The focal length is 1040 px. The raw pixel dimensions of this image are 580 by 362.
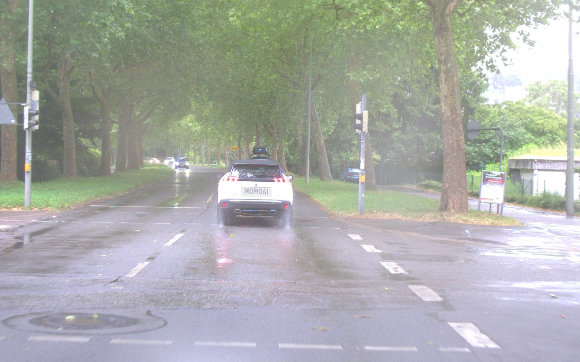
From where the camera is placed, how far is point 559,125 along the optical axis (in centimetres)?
7322

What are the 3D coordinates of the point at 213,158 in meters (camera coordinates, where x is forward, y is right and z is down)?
(23.23, -1.67, -0.41)

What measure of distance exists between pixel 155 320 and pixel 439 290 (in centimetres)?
448

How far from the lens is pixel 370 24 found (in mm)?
38195

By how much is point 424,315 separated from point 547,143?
6468 cm

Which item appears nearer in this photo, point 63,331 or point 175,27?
point 63,331

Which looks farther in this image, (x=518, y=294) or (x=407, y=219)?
(x=407, y=219)

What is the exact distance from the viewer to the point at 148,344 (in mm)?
8597

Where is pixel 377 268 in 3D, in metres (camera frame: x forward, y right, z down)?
(15.36, 1.33, 1.35)

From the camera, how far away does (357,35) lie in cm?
4505

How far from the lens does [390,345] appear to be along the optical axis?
8897mm

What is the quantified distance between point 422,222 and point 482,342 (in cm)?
1737

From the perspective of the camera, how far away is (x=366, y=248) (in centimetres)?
1883

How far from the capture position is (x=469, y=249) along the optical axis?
1980 cm

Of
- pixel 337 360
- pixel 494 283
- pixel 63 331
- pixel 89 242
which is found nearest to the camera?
pixel 337 360

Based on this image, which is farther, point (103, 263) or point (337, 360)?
point (103, 263)

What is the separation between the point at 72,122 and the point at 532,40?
3858cm

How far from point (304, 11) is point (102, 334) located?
33364 mm

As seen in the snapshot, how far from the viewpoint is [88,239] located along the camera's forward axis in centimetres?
1897

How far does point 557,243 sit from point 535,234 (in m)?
1.98

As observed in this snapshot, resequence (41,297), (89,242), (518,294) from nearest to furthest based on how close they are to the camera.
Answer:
(41,297)
(518,294)
(89,242)

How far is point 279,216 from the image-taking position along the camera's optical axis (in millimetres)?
23386

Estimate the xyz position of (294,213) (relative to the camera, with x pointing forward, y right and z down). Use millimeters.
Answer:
(23280, 140, 816)
